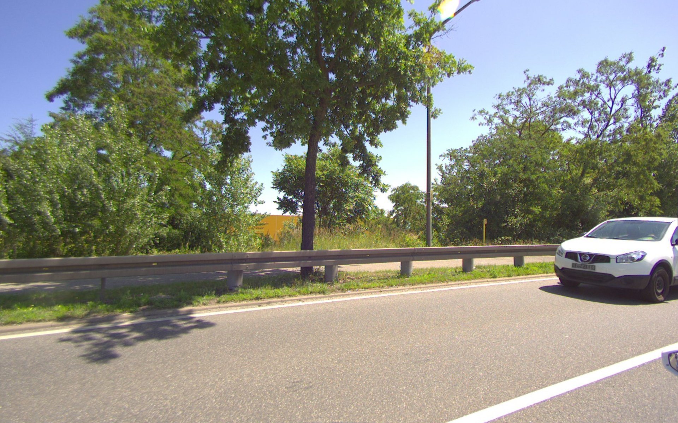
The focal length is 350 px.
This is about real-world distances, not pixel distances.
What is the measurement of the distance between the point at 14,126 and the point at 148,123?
5686mm

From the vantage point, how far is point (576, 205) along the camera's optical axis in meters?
17.2

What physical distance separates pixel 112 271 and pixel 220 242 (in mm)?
7602

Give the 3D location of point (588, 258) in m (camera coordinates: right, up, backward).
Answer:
(5.11, -0.89, -7.20)

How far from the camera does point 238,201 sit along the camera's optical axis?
1393 centimetres

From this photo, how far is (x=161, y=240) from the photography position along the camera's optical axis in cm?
1374

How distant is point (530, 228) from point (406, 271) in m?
11.3

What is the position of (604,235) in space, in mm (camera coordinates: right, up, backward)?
(5849, -471, -7733)

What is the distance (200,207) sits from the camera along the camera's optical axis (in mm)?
15843

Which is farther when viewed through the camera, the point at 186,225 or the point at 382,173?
the point at 186,225

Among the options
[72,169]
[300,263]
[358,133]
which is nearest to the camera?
[300,263]

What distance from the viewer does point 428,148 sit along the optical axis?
44.4 ft

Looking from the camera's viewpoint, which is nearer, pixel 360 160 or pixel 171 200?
pixel 360 160

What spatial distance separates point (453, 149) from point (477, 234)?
530 centimetres

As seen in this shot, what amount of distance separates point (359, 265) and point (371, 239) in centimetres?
383

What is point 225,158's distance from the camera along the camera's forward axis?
30.8 ft

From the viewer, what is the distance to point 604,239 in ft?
24.3

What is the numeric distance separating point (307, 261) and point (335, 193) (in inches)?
563

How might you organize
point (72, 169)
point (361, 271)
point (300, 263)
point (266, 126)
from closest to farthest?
point (300, 263) < point (266, 126) < point (361, 271) < point (72, 169)

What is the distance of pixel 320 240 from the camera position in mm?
14353

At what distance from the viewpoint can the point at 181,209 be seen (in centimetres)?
1519

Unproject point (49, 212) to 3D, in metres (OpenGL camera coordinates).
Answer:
(-8.15, 0.06, -9.71)

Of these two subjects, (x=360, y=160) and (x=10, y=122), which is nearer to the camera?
(x=360, y=160)
